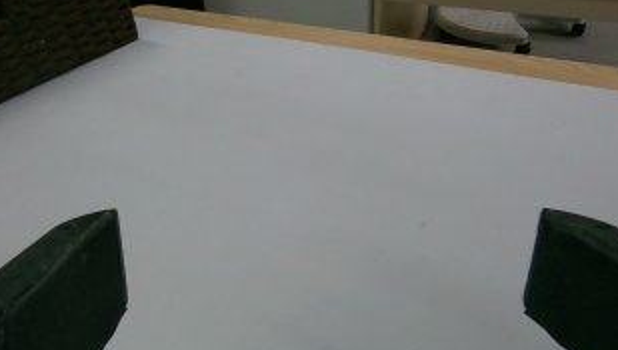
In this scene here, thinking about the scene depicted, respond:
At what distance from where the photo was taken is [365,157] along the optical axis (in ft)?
1.049

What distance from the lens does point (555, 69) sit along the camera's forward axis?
0.448m

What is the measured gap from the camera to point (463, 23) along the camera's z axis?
5.957ft

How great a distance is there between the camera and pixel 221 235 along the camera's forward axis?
0.868ft

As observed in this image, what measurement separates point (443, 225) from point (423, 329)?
0.074 meters

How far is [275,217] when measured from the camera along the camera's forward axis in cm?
27.5

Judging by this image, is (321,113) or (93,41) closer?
(321,113)

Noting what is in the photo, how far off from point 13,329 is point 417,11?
1.960 meters

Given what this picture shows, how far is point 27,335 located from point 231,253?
19.4 centimetres

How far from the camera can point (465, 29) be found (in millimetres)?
1801

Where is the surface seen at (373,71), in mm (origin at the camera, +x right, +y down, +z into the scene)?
(61, -100, 430)

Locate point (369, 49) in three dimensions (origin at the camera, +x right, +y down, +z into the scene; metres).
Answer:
(0.069, -0.145, 0.516)

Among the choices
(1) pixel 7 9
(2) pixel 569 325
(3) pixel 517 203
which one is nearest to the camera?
(2) pixel 569 325

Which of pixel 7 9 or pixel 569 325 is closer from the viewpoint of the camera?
pixel 569 325

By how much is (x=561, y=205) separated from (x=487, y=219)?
0.156 ft

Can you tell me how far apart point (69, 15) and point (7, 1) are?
6.4cm

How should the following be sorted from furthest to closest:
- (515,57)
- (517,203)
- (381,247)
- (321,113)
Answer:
(515,57) → (321,113) → (517,203) → (381,247)

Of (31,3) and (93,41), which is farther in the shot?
(93,41)

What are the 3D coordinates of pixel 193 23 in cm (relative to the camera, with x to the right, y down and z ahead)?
(-16.1, -21.0, 60.3)

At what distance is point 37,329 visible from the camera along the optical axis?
0.061 metres

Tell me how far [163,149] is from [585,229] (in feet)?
1.025

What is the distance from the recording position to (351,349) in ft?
0.658

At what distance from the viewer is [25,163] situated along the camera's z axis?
33.9 centimetres
